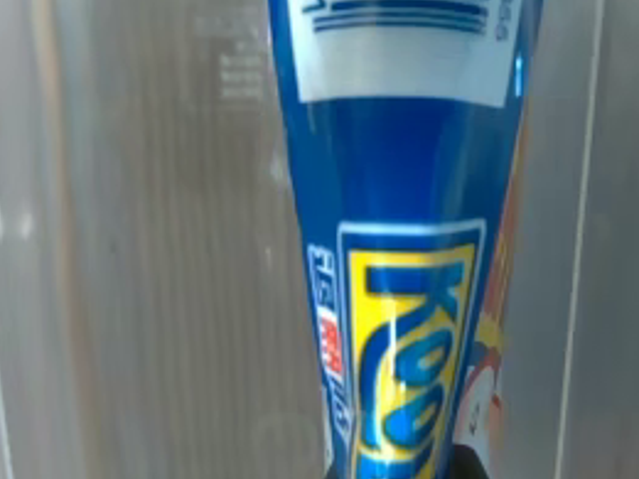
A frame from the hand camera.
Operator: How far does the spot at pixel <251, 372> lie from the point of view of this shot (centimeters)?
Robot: 24.4 centimeters
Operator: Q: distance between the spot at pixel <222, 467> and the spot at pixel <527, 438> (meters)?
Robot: 0.100 meters
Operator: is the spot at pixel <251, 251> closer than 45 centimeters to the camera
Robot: Yes
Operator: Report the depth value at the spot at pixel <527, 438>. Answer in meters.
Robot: 0.264 meters
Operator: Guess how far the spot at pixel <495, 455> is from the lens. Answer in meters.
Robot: 0.264 meters
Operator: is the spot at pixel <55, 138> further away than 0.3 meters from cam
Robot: No
